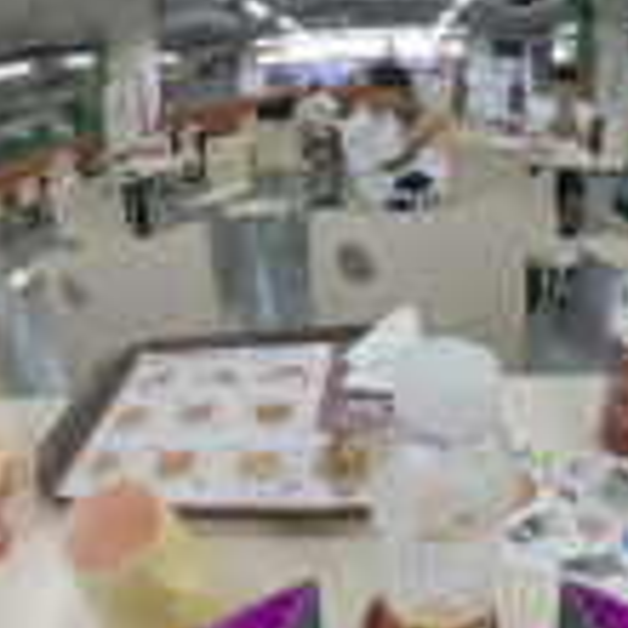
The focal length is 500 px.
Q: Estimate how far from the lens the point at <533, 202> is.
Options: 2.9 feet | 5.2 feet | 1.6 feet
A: 5.2 feet
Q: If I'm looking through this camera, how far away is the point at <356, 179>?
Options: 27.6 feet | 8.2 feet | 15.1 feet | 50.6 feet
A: 8.2 feet
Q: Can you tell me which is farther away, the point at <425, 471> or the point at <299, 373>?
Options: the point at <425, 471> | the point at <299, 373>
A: the point at <299, 373>
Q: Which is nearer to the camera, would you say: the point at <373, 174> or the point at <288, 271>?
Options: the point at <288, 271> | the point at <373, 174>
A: the point at <373, 174>
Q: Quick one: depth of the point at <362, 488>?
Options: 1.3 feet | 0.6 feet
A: 1.3 feet
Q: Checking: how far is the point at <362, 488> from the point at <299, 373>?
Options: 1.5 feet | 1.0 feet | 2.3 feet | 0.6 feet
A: 0.6 feet
